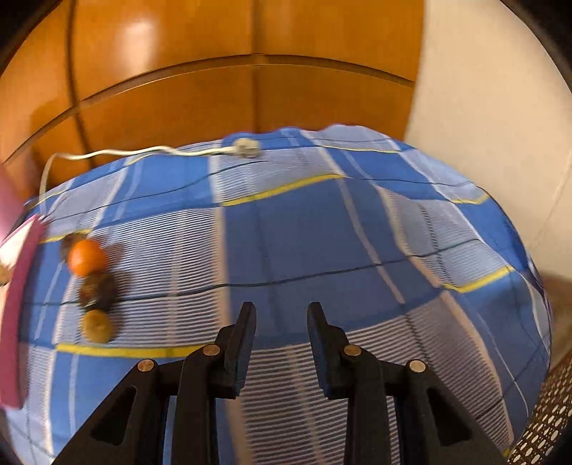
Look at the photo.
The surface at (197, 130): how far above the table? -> It's 2.0 centimetres up.
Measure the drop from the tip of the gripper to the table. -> The tips are 1.7 centimetres up.
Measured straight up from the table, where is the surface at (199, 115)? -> It's 5.1 centimetres up.
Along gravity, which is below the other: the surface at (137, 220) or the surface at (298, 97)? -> It's the surface at (137, 220).
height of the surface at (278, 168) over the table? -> It's 2.3 centimetres up.
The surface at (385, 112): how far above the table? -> It's 5.8 centimetres up.
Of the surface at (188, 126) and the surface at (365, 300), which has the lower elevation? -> It's the surface at (365, 300).
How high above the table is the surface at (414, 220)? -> It's 1.8 centimetres up.
